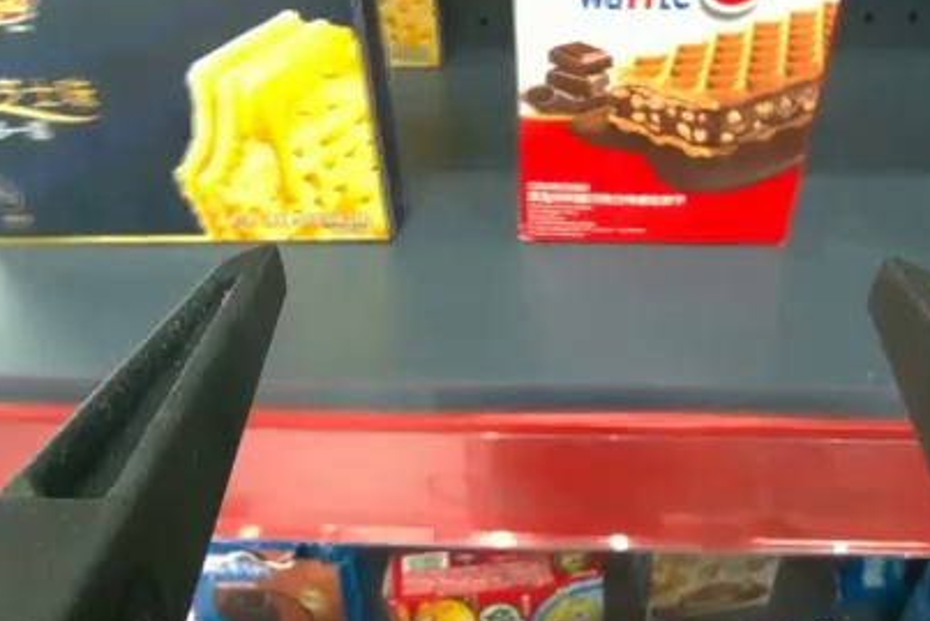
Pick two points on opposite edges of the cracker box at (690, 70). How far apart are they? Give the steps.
Physical size ≈ 9.5 cm
Edges: (518, 70), (822, 70)
Size in pixels = 822 − 518 = 304 px
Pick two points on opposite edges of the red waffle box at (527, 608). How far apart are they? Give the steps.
Physical size ≈ 15.2 cm
Edges: (391, 608), (601, 608)
Size in pixels = 601 − 391 = 210 px
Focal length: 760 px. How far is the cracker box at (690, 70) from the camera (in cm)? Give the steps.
Depth = focal length × physical size / size in pixels = 760 × 9.5 / 304 = 23.8 cm
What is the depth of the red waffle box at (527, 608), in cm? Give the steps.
Depth = focal length × physical size / size in pixels = 760 × 15.2 / 210 = 55.0 cm
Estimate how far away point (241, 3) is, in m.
0.23
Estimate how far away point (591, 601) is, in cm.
54.8
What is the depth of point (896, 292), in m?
0.11
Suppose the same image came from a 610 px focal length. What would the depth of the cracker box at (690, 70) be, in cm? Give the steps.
Depth = focal length × physical size / size in pixels = 610 × 9.5 / 304 = 19.1 cm
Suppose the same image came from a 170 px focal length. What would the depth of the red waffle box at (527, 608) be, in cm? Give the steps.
Depth = focal length × physical size / size in pixels = 170 × 15.2 / 210 = 12.3 cm
